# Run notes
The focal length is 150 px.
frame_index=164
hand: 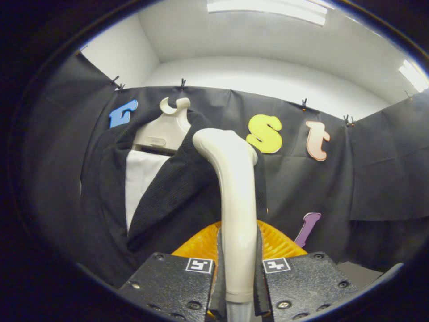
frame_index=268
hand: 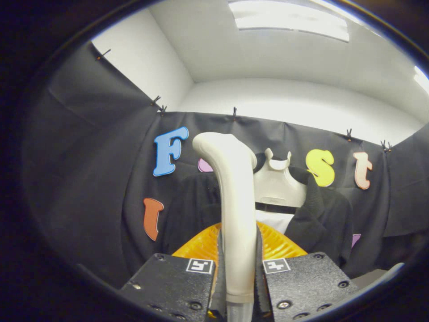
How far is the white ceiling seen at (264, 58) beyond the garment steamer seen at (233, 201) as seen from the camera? Around 124.0 centimetres
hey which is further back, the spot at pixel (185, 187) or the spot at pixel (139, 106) The spot at pixel (139, 106)
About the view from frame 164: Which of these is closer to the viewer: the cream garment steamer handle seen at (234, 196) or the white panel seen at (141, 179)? The cream garment steamer handle
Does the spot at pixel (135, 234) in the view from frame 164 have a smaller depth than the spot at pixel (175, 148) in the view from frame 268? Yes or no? Yes
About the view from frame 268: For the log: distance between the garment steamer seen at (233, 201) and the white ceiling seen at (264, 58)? Around 206.5 centimetres
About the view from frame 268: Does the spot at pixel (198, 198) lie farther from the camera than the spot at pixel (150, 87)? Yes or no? No
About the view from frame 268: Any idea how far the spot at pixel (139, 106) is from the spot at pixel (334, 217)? Around 116.7 centimetres
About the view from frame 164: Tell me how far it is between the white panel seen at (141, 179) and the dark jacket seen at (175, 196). Around 7.8 centimetres
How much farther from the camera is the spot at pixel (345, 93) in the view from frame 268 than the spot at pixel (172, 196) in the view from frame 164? 91.3 centimetres
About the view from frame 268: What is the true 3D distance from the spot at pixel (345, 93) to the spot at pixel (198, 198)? Around 217.7 centimetres
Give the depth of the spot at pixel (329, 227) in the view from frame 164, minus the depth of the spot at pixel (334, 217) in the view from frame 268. 38.7 centimetres
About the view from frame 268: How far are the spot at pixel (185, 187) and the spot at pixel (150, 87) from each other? Around 170.6 centimetres
